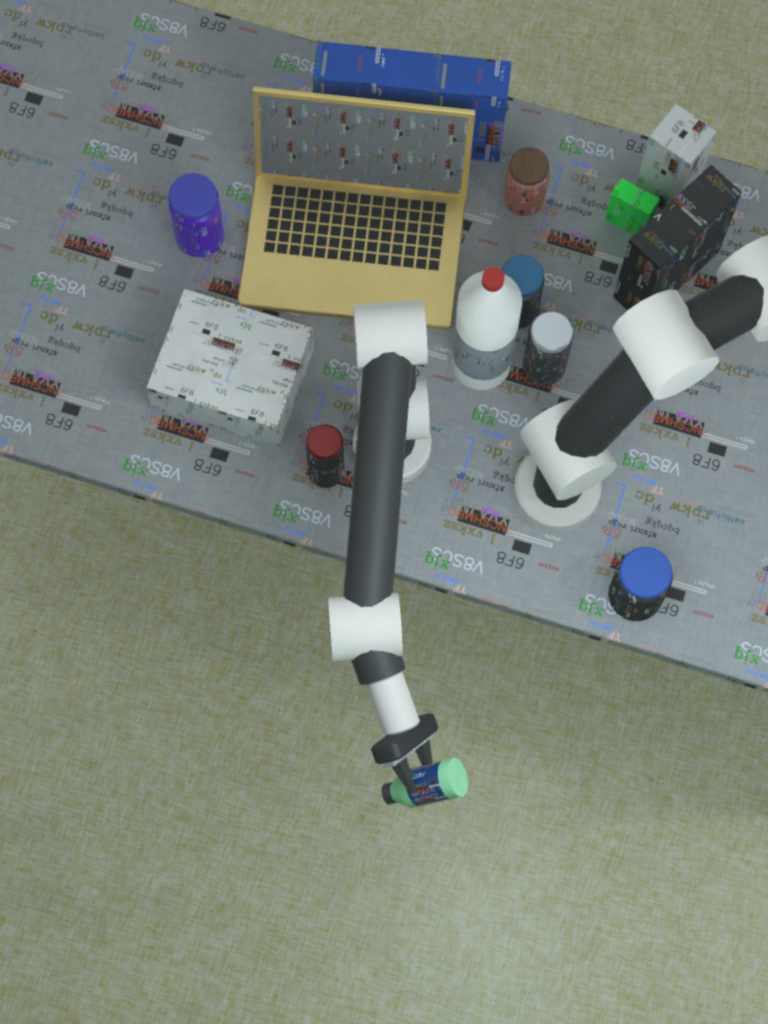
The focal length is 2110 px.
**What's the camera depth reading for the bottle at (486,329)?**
9.5 ft

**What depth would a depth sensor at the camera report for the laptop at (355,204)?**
10.4 ft

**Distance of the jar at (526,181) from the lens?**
10.1 ft

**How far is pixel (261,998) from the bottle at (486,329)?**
4.4 ft

